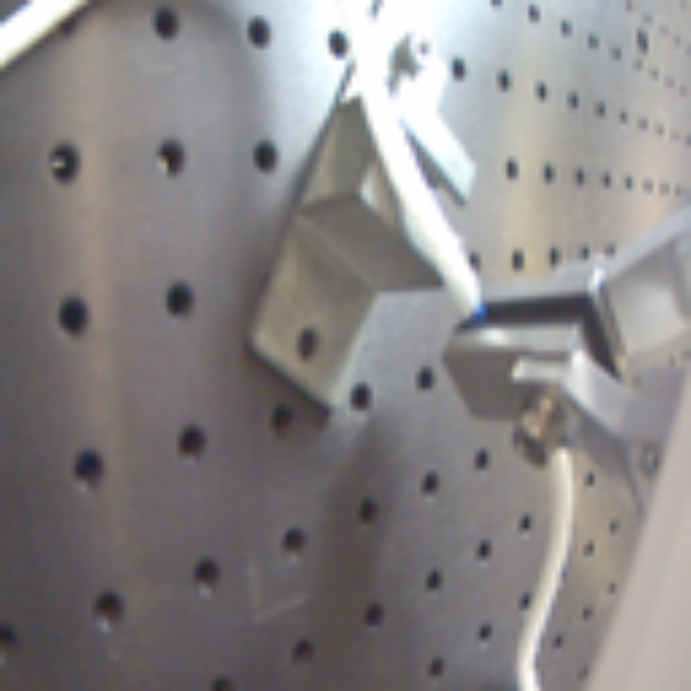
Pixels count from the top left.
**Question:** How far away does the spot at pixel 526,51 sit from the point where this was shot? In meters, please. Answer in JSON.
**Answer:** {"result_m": 0.200}

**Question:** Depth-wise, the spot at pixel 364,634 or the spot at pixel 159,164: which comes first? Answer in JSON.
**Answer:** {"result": "spot at pixel 159,164"}

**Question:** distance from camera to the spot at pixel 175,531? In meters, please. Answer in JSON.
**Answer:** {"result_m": 0.123}

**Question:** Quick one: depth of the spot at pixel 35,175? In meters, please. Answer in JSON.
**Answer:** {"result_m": 0.102}

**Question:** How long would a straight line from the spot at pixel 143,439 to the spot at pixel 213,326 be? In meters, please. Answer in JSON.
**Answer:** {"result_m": 0.025}

